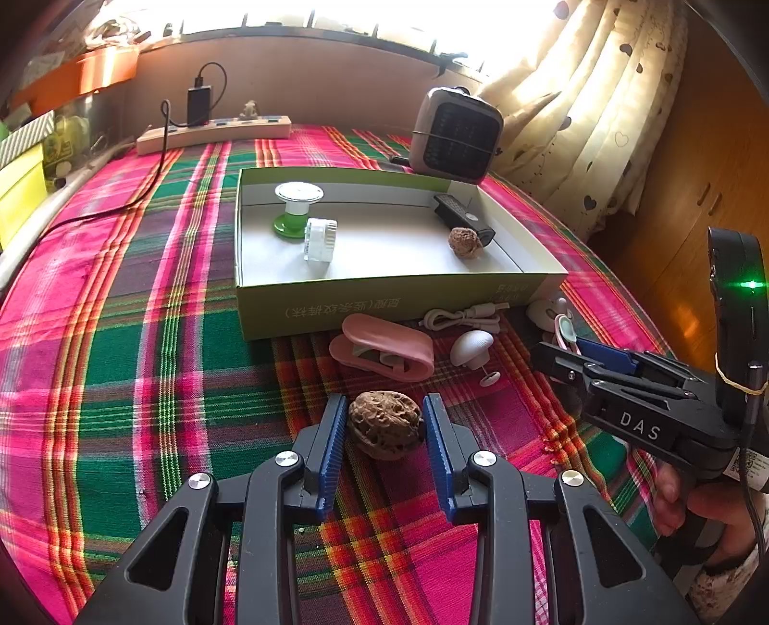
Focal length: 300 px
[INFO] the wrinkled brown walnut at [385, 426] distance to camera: 0.101 m
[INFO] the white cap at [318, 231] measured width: 0.018 m
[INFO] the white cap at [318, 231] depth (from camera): 0.167 m
